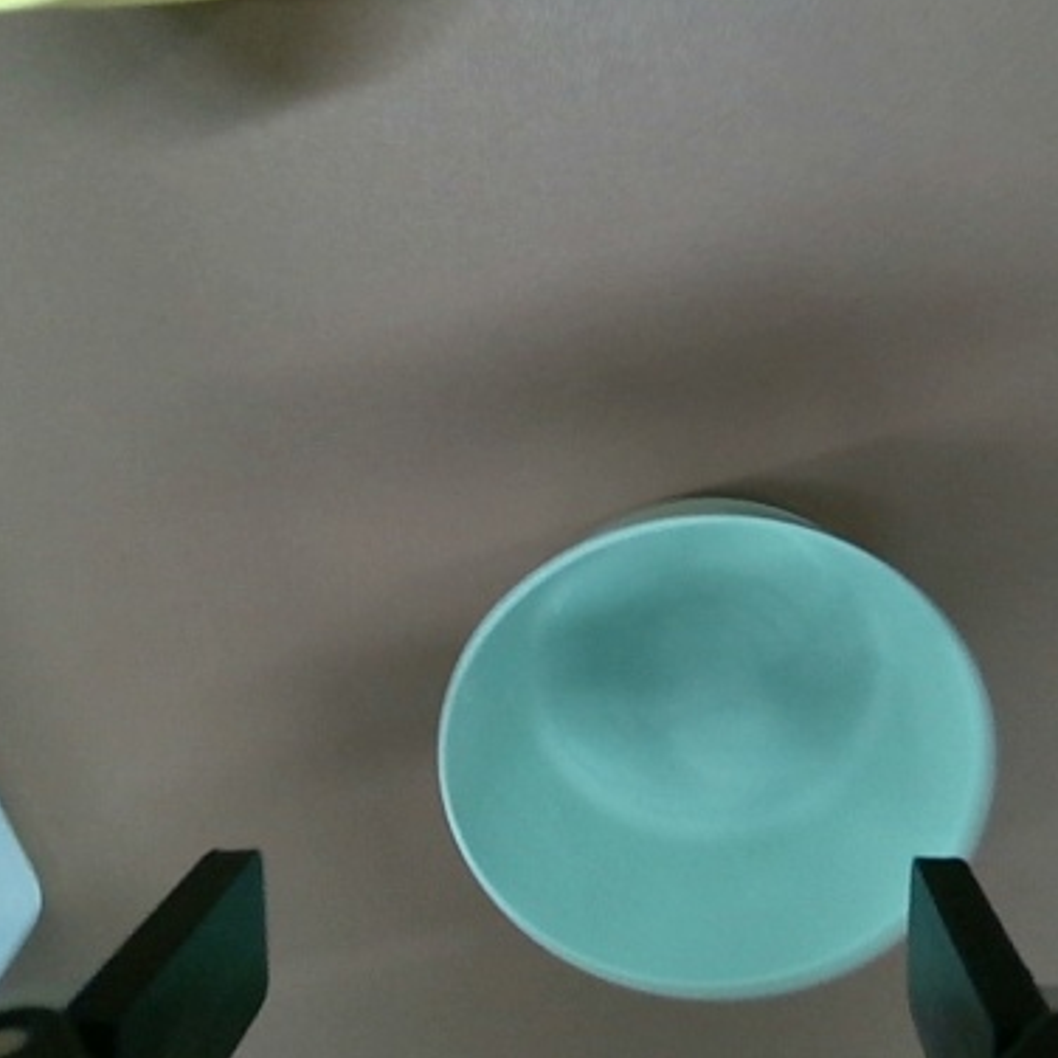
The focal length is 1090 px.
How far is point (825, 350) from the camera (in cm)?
25.4
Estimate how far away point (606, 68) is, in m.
0.236
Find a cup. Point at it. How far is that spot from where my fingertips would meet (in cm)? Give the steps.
Where the fingertips would meet: pixel (593, 874), depth ≈ 16.4 cm
Cup: pixel (713, 724), depth ≈ 28.7 cm
Ahead = object depth - fingertip depth = 28.7 - 16.4 = 12.3 cm
Right of the fingertips ≈ 2.4 cm
Down from the fingertips ≈ 0.7 cm
Total distance = √(ahead² + right² + down²) = √(12.3² + 2.4² + 0.7²) = 12.6 cm
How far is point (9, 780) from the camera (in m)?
0.292
